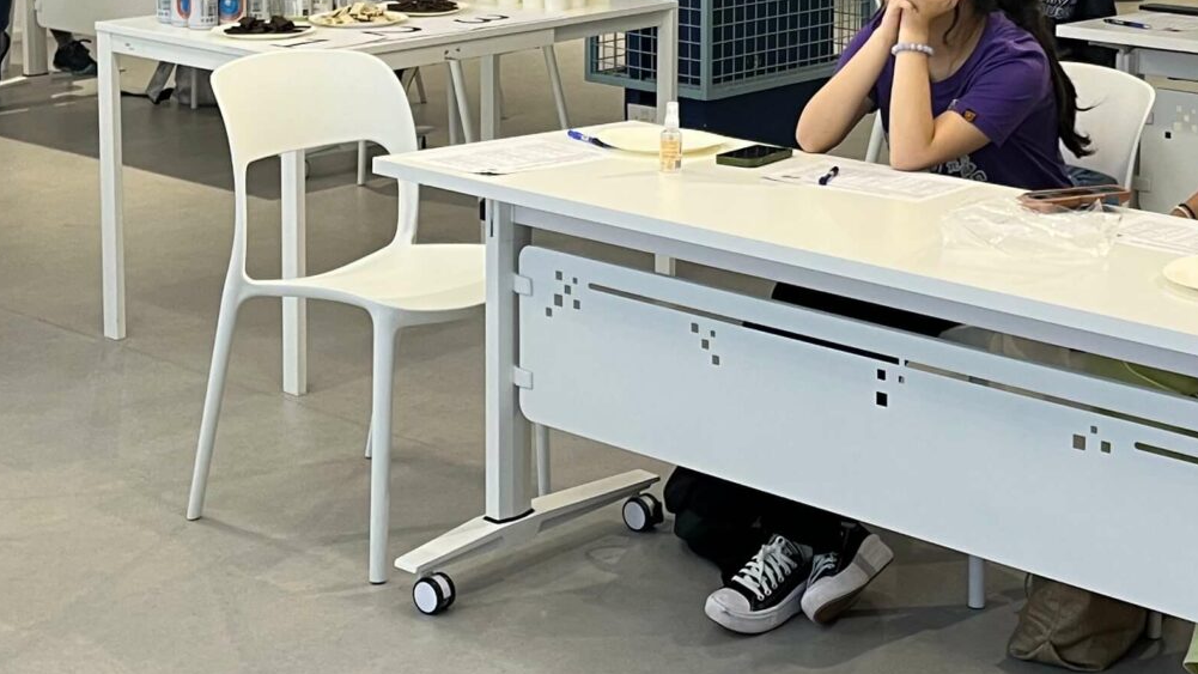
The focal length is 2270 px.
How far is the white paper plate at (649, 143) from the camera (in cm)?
396.5
